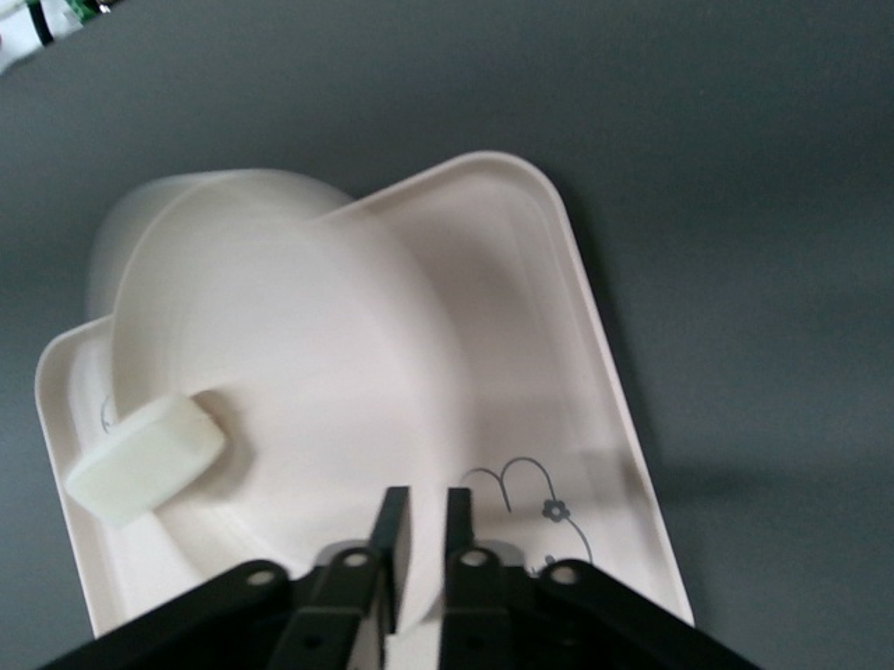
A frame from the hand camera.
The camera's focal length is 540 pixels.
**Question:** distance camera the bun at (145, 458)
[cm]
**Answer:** 24.7 centimetres

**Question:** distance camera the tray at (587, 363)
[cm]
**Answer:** 21.5 centimetres

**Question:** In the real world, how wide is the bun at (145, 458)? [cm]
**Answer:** 4.3 centimetres

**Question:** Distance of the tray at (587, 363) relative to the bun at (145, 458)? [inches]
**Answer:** 8.0 inches

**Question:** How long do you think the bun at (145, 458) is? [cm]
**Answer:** 7.2 centimetres

